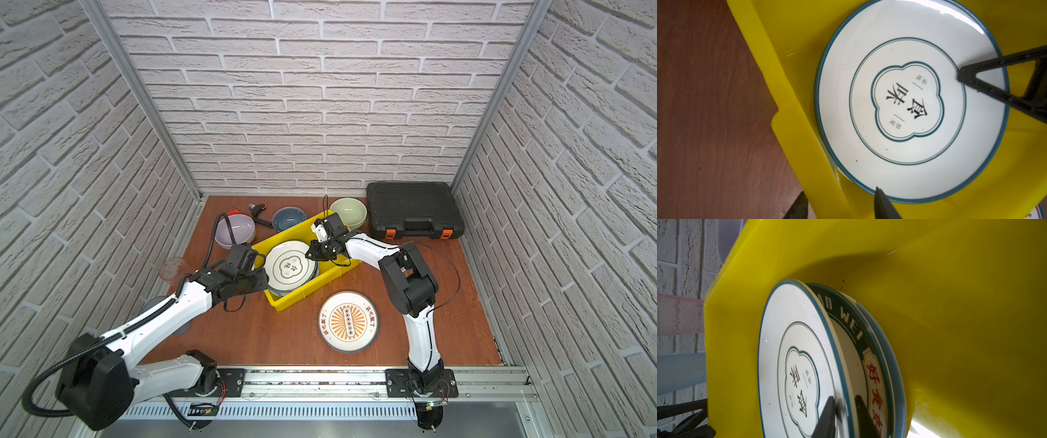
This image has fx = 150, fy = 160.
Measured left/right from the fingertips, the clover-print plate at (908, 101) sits 7.6 cm to the right.
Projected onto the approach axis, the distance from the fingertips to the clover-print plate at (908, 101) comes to 9.0 cm.
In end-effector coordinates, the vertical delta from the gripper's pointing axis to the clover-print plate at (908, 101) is 2.4 cm up.
